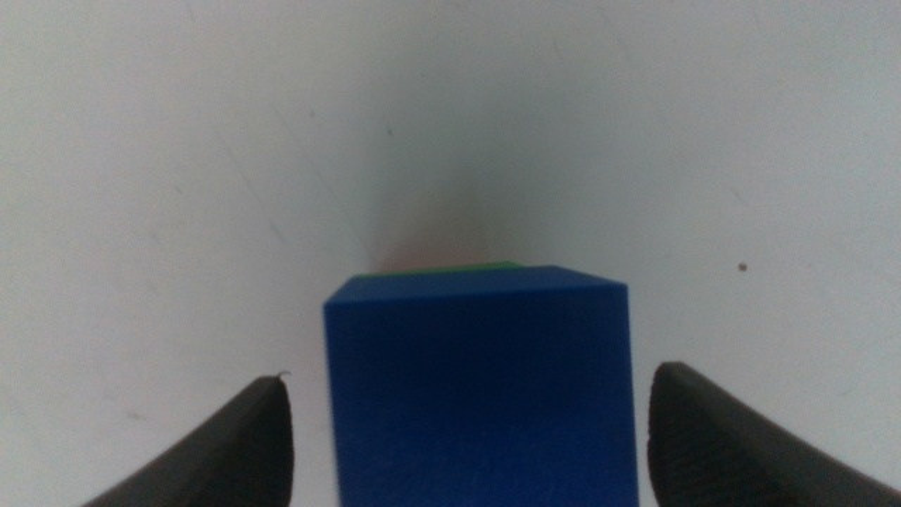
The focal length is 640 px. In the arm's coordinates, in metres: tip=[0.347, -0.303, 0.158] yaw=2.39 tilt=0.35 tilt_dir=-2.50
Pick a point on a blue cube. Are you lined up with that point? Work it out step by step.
Blue cube: at (479, 387)
Going straight down, the gripper lands at: (469, 388)
Offset right in the picture ≈ 0.002 m
Offset up in the picture ≈ 0.001 m
Picture right, in the arm's axes = (cos(yaw), sin(yaw)) = (cos(2.39), sin(2.39)) = (-0.731, 0.683)
Picture up, in the arm's axes = (-sin(yaw), cos(yaw)) = (-0.683, -0.731)
Move = offset right × picture right + offset up × picture up = 0.002 × (-0.731, 0.683) + 0.001 × (-0.683, -0.731) = (-0.002, 0.001) m
Target = tip + move = (0.347, -0.303) + (-0.002, 0.001) = (0.345, -0.302) m
Distance to move = √((-0.002)² + 0.001²) = 0.002 m
Lined up (within 0.02 m)? 0.002 < 0.02, so yes
